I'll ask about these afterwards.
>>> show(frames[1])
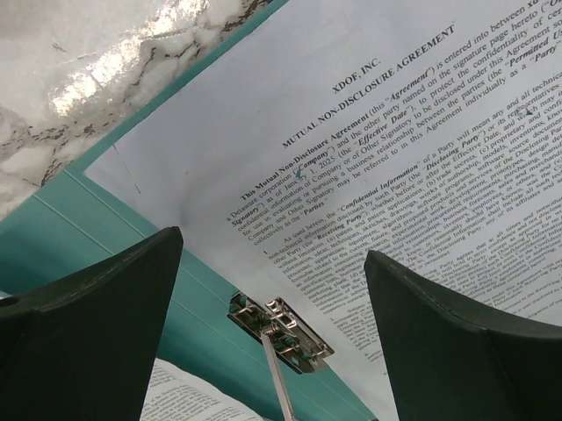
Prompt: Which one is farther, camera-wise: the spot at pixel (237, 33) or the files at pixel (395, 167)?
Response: the files at pixel (395, 167)

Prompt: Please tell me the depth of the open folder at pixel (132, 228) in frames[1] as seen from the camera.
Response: 6.6 in

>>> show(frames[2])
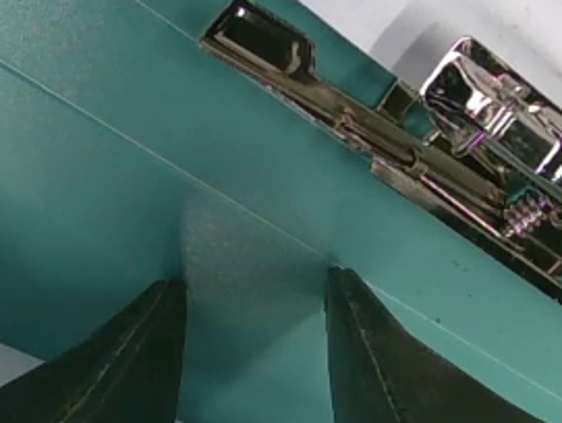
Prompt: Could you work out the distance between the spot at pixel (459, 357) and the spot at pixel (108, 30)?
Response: 3.8 in

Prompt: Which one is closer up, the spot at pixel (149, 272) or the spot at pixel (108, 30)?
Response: the spot at pixel (108, 30)

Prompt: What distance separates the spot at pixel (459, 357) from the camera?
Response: 6.5 in

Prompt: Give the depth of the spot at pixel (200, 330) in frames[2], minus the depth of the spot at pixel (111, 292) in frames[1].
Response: 2.4 in

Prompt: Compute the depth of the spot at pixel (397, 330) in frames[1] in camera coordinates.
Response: 4.4 in

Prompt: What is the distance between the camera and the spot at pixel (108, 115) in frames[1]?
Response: 5.4 in

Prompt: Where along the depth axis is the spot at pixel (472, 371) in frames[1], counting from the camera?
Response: 2.6 in

